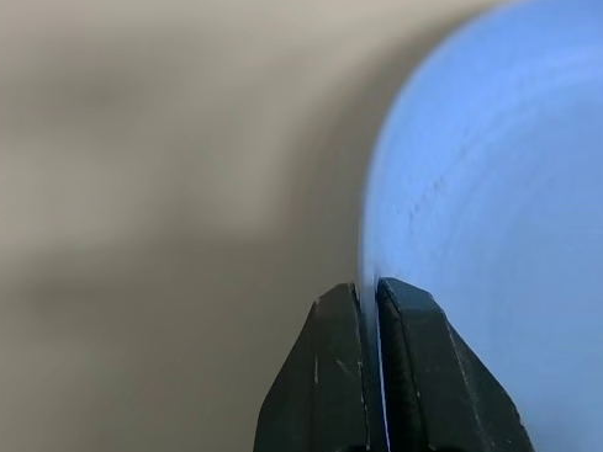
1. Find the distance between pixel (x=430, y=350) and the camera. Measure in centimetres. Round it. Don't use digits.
seven centimetres
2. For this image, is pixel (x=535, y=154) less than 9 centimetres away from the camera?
no
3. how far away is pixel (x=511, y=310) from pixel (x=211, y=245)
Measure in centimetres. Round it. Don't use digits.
seven centimetres
